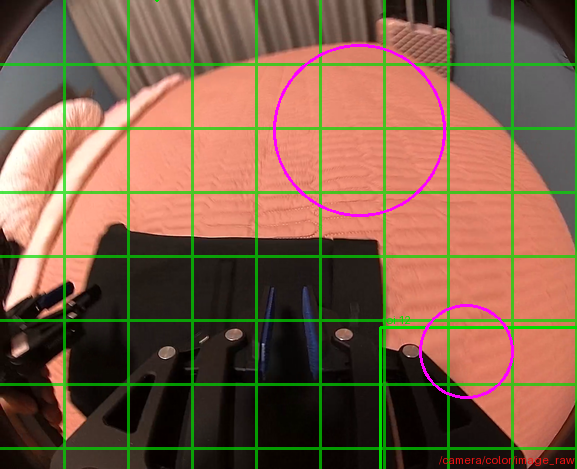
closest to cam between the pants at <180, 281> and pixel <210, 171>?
The pants at <180, 281> is closer to the camera.
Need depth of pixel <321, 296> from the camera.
I'd say 15.6 centimeters.
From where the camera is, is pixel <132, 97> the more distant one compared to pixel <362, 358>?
Yes.
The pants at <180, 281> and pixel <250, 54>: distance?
Roughly 152.1 centimeters in a straight line.
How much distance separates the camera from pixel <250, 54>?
108.1 centimeters or so.
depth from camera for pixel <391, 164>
About 22.4 centimeters.
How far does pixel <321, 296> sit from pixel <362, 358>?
Roughly 8.9 centimeters.
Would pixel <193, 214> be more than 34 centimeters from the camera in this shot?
No.
